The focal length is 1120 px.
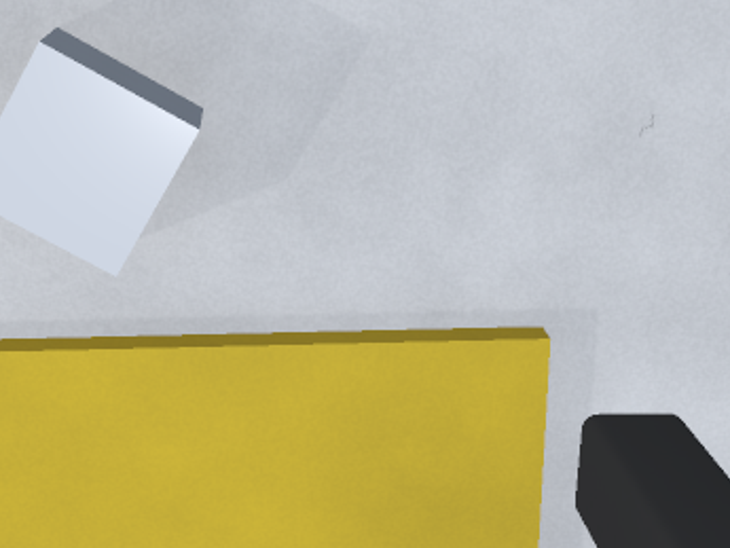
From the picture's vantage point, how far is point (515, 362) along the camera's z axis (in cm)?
20.7

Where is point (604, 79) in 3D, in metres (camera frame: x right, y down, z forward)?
(0.041, -0.034, 0.197)

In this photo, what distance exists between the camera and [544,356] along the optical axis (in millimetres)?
207

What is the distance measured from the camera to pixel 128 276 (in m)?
0.200

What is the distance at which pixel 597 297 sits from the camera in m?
0.211

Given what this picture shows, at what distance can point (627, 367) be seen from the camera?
0.216 m

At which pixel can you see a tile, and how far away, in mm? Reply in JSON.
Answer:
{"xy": [250, 523], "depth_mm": 213}

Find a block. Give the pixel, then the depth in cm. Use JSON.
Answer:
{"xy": [83, 151], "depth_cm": 17.4}

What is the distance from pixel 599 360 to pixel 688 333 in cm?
1.7

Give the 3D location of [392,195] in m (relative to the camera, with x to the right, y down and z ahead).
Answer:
(0.005, -0.014, 0.200)

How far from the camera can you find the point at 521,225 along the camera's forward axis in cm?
20.4

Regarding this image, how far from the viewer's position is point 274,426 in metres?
0.206

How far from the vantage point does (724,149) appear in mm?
204

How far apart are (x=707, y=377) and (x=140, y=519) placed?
10.9 cm
